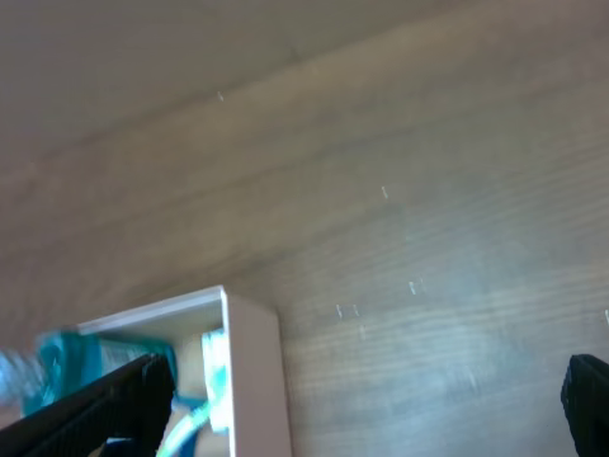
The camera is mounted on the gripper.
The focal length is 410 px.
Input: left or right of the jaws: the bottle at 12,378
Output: Left
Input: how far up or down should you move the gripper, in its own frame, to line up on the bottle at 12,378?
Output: 139mm down
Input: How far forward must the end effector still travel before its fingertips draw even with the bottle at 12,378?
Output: Roughly 137mm
